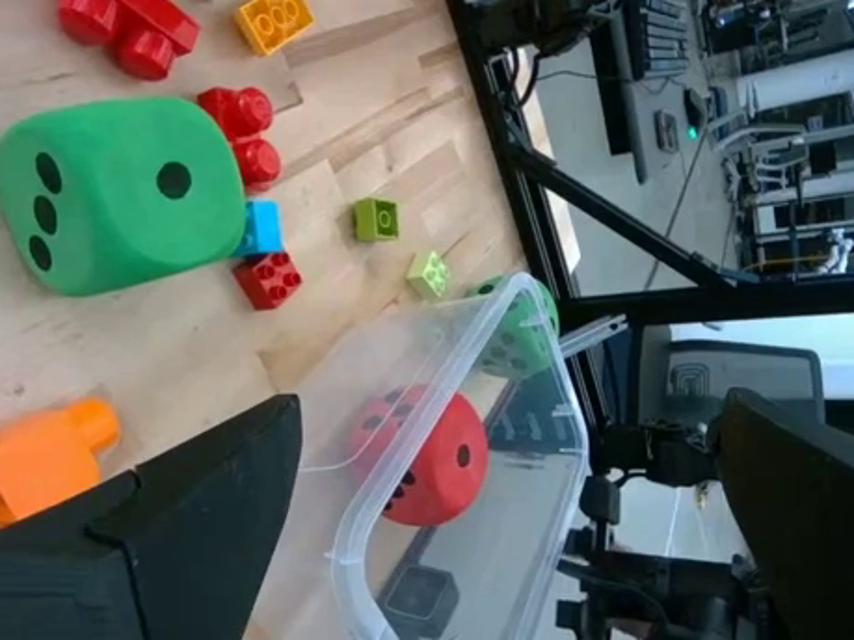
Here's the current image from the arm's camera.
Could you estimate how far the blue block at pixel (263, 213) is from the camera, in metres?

It's 0.371 m away.

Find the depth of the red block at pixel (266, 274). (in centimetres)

38.3 cm from the camera.

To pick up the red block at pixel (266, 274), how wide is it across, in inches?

Around 1.4 in, I'd say.

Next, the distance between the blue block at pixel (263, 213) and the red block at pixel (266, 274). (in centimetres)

Somewhere around 3.9 cm.

